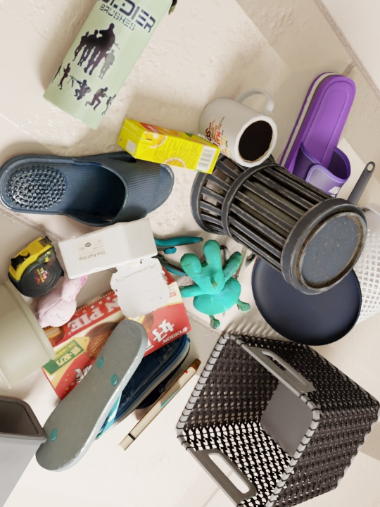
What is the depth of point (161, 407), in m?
1.059
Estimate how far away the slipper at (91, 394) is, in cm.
94.3
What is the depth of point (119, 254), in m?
0.833
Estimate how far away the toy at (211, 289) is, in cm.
105.4
